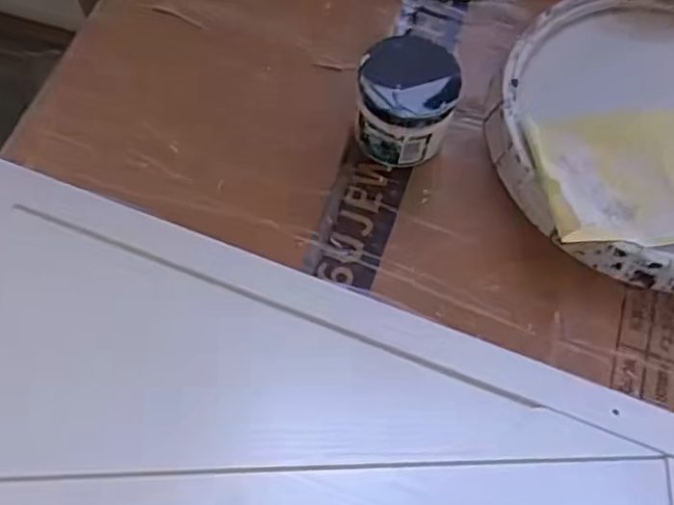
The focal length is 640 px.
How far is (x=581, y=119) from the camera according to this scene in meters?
0.570

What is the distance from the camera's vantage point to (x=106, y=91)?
57.5 centimetres

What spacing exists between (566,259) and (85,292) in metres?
0.381

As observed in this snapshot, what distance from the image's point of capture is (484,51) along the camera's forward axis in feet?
2.050

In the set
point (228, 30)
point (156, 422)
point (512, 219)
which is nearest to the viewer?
point (156, 422)

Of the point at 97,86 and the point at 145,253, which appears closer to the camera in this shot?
the point at 145,253

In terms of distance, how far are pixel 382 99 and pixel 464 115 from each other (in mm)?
133

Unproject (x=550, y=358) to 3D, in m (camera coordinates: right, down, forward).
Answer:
(0.170, 0.085, 0.511)

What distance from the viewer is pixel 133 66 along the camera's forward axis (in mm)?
589

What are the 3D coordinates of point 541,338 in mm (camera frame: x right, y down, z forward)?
(164, 69, 516)

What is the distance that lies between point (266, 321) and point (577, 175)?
298 mm

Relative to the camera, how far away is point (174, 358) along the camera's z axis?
0.461 m

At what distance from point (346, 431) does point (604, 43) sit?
465 mm

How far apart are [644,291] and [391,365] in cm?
23.3

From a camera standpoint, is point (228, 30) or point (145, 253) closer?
point (145, 253)

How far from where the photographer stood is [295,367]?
48.1 cm

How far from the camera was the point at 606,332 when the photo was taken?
521mm

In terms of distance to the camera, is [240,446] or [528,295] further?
[528,295]

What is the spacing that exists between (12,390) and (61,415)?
34mm

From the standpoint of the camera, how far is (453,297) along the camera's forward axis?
0.524 m

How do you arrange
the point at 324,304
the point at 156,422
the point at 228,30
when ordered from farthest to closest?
1. the point at 228,30
2. the point at 324,304
3. the point at 156,422

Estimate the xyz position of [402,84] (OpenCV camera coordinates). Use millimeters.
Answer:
(53, -134, 511)

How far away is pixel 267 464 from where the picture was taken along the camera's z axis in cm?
45.9
